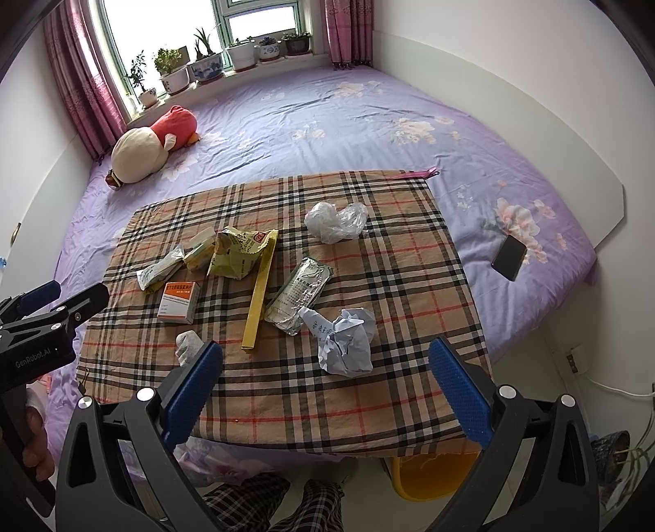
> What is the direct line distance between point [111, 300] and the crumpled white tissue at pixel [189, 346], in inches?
8.6
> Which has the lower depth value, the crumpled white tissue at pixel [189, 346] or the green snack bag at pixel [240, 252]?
crumpled white tissue
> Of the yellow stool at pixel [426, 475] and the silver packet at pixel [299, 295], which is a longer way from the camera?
yellow stool
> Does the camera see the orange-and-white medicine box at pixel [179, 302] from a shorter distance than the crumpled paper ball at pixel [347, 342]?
Nope
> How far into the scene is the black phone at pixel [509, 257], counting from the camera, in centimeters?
56.4
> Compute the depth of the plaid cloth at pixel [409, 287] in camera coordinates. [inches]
10.7
